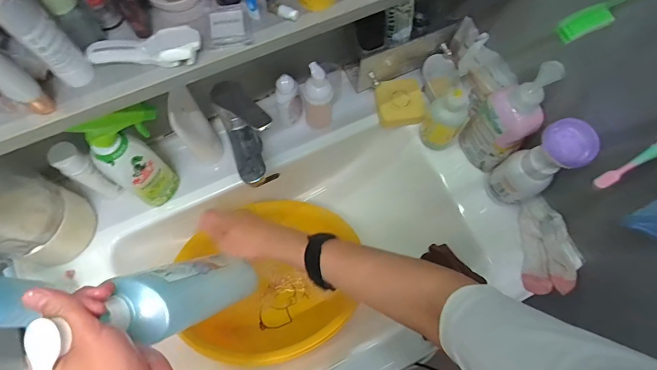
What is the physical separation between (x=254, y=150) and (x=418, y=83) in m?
0.337

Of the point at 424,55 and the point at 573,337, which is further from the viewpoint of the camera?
the point at 424,55

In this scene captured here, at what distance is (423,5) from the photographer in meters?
0.630

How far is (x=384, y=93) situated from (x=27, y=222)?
1.905 ft

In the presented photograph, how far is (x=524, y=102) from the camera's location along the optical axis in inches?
20.48

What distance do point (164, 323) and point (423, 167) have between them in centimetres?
49.4

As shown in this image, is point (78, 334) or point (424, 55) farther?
point (424, 55)

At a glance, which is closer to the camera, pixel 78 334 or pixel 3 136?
pixel 78 334

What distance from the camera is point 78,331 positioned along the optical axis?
0.926 ft

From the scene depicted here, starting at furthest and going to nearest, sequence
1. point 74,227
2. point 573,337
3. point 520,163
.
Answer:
1. point 74,227
2. point 520,163
3. point 573,337

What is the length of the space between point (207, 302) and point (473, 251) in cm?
48.9

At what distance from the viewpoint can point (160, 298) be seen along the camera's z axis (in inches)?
13.46

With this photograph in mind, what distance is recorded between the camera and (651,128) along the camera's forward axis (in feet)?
1.463

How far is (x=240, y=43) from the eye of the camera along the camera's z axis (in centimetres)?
36.5

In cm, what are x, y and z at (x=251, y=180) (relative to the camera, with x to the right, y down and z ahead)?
(-10.0, -0.5, 48.8)

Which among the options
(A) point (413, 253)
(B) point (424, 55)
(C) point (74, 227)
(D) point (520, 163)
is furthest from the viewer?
(A) point (413, 253)

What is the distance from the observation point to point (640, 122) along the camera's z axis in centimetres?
44.6

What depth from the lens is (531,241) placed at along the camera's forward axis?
24.38 inches

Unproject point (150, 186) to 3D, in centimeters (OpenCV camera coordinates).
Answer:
(-26.5, 0.2, 56.4)

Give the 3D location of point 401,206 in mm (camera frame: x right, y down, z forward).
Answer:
(144, 42, 751)

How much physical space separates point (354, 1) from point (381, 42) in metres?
0.221

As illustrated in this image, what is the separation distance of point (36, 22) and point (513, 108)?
1.787 feet

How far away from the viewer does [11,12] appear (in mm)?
266
